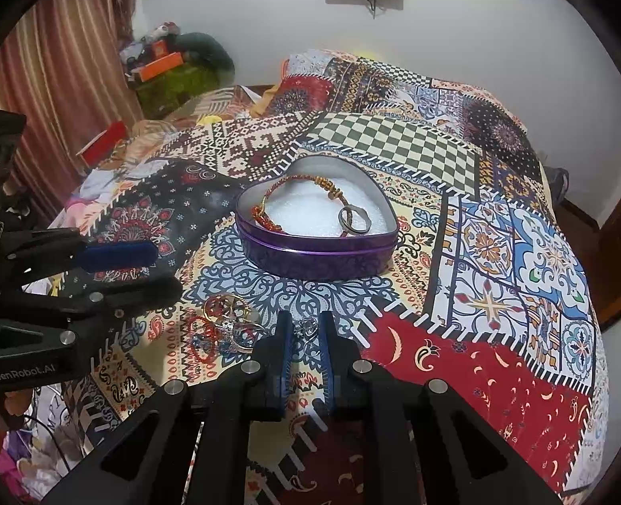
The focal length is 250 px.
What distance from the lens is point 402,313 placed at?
5.23 inches

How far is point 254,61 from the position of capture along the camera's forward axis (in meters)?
1.24

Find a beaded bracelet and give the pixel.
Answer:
[293,193]

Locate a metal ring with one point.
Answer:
(353,220)

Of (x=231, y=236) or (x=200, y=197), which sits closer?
(x=231, y=236)

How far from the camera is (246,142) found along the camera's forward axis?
28.1 cm

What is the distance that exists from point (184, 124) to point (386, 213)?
3.376ft

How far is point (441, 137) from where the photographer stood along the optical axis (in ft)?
0.88

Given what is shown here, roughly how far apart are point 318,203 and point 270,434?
0.14 m

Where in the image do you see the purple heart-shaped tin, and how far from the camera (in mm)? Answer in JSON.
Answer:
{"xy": [315, 250], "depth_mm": 134}

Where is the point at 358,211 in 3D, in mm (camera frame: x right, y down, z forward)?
(32, -26, 157)

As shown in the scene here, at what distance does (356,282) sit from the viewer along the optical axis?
14.9cm

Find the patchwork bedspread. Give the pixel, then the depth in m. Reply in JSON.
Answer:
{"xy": [461, 243], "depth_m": 0.179}

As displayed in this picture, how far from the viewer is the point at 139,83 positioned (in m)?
1.02

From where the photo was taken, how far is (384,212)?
5.86 inches

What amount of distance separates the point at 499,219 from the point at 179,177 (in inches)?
13.42

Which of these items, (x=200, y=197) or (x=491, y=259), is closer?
(x=491, y=259)

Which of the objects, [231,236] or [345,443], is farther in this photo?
[231,236]

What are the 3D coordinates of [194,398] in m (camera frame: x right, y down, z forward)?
(-0.037, 0.046, 0.062)

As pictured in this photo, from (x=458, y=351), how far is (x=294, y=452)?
100mm

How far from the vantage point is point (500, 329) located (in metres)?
0.12
